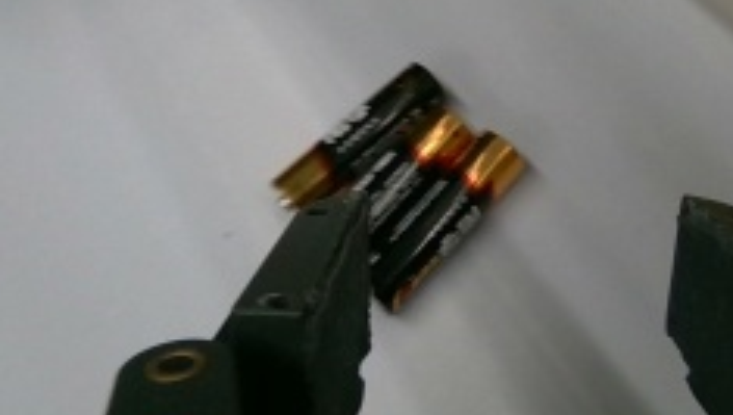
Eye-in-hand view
In this image, the depth of the surface at (531, 385) is roughly 15cm.
The image puts the surface at (95, 357) at a depth of 18cm.
Of the surface at (173, 394) and the surface at (325, 248), the one nearer the lens is the surface at (173, 394).
The surface at (503, 404) is at a depth of 15cm.
In this image, the depth of the surface at (425, 229) is roughly 16cm.
